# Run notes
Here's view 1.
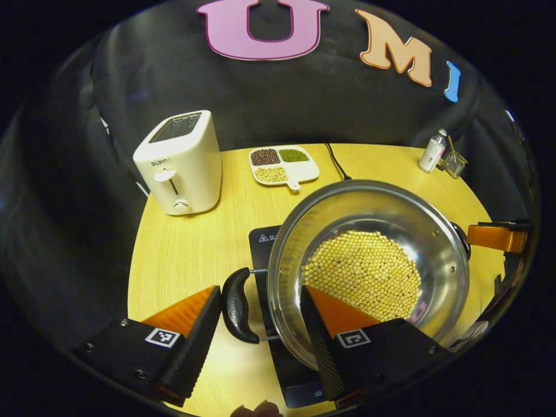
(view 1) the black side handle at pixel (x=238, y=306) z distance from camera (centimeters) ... 12.3
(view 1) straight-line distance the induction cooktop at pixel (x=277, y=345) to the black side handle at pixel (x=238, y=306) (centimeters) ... 10.3
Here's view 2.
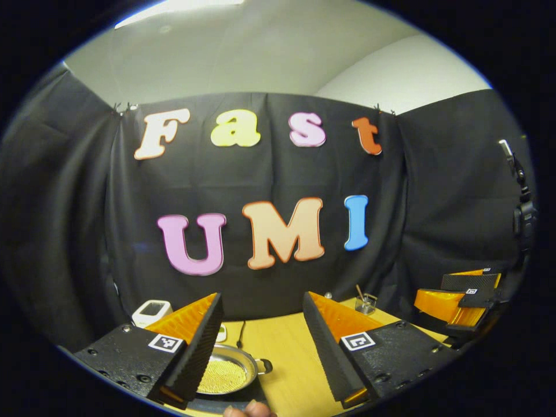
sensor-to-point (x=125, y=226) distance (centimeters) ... 63.8
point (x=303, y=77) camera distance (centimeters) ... 178.6
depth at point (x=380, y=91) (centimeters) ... 109.4
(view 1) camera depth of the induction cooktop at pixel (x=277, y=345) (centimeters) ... 15.7
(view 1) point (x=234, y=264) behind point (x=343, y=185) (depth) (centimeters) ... 6.1
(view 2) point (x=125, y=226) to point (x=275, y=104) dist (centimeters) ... 106.6
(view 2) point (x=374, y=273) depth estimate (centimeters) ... 90.9
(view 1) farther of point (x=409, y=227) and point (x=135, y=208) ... point (x=135, y=208)
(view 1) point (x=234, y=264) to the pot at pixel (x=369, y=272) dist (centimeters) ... 19.6
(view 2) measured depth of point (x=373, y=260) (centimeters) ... 88.3
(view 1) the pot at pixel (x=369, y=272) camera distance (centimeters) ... 20.2
